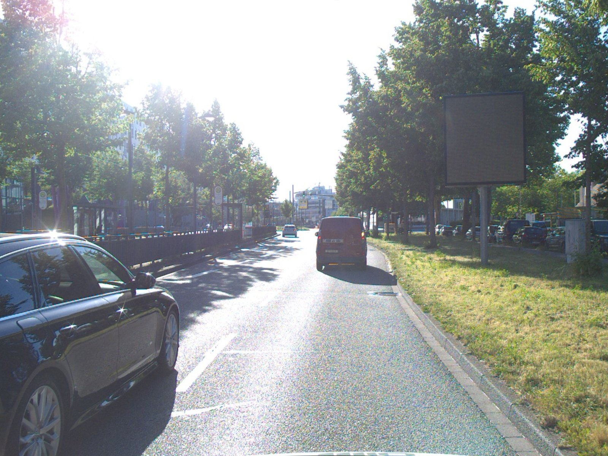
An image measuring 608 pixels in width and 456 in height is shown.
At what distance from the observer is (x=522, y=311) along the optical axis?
9.22 metres

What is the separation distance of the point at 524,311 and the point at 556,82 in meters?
7.39

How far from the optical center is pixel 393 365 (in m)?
6.98

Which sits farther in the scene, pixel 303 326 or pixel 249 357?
pixel 303 326

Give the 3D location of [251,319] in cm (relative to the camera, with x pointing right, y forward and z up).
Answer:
(-88, 1043, -147)

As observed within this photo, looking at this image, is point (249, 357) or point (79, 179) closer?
point (249, 357)

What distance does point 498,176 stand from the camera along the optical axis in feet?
61.1

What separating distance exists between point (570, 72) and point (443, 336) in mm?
8817

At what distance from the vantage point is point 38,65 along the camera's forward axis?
43.1ft

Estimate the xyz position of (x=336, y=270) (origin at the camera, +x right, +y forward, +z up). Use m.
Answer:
(1.12, 21.36, -1.41)

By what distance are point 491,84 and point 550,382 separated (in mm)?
16950

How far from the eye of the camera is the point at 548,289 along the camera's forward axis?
12541 millimetres

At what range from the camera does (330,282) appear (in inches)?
674

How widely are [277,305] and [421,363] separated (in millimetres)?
5340

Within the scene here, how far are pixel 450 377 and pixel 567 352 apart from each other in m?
1.31

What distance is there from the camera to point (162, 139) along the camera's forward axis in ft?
77.2

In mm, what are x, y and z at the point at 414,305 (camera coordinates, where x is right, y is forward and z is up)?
(2172, 11931, -1445)

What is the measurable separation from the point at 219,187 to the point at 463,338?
3213cm

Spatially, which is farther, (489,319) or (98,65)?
(98,65)

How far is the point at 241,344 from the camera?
8112 millimetres

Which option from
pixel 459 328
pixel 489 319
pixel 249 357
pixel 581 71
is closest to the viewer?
pixel 249 357

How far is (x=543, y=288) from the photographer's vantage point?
12587 mm

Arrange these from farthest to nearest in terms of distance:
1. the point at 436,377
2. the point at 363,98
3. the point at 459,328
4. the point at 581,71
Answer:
the point at 363,98 > the point at 581,71 > the point at 459,328 > the point at 436,377
